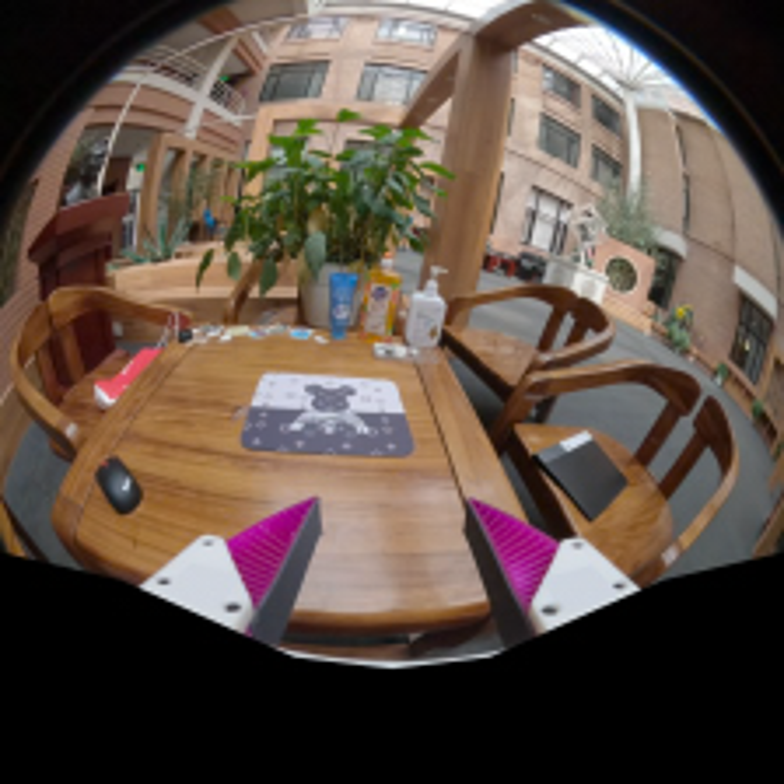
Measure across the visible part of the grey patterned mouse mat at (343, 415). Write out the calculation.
True span ≈ 25.0 cm
Opposite edges: (250, 412), (404, 418)
Span in pixels = √((404 − 250)² + (418 − 412)²) = 154 px
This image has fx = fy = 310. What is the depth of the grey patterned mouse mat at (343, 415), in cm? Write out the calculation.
Depth = focal length × true span ÷ span in pixels = 310 × 25.0 ÷ 154 = 50.3 cm
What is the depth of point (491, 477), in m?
0.41
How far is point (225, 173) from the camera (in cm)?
484.1
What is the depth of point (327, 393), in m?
0.52
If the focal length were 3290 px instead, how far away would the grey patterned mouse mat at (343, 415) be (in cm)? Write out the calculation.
Depth = focal length × true span ÷ span in pixels = 3290 × 25.0 ÷ 154 = 534.1 cm
